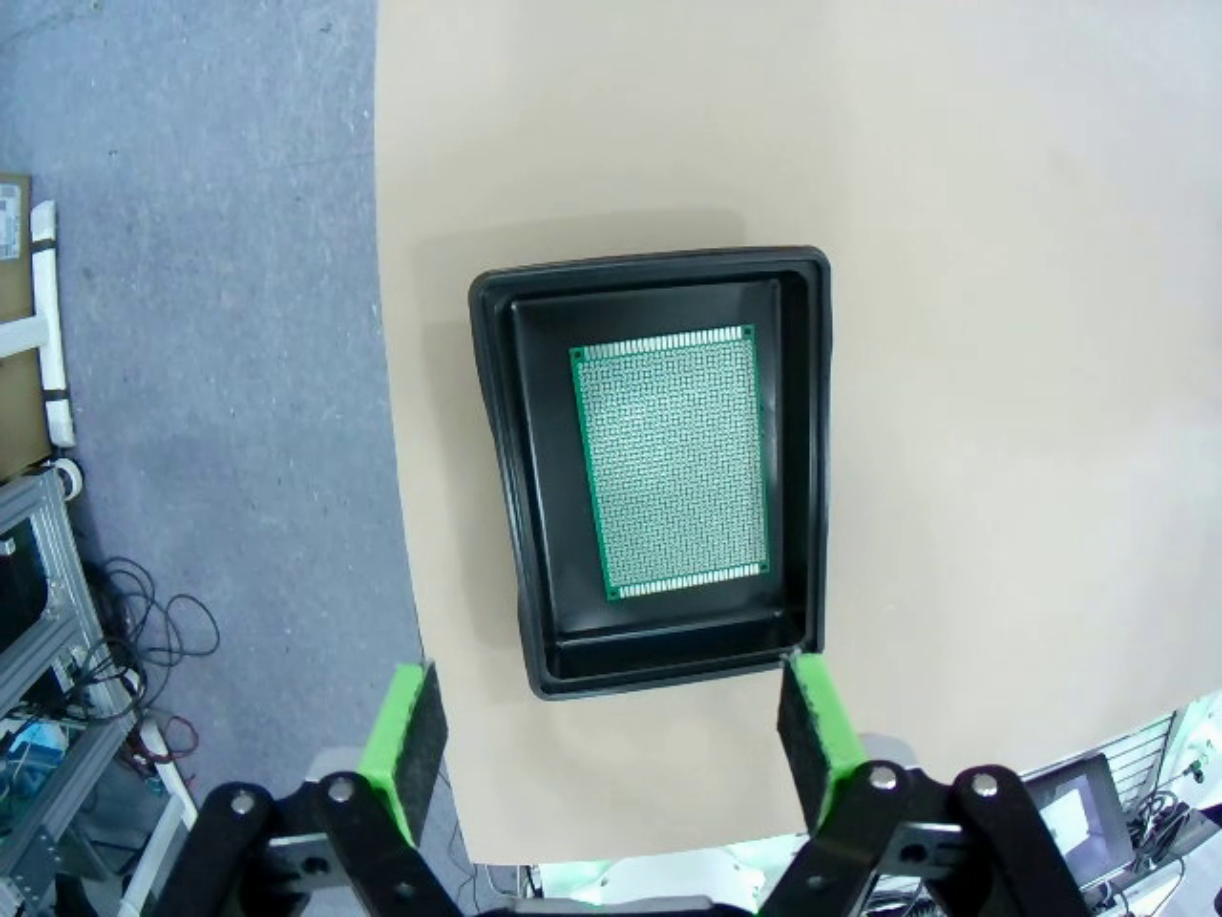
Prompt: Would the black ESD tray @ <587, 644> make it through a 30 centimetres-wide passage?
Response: Yes.

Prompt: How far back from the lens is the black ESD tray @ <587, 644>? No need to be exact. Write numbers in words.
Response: Thirty-two centimetres.

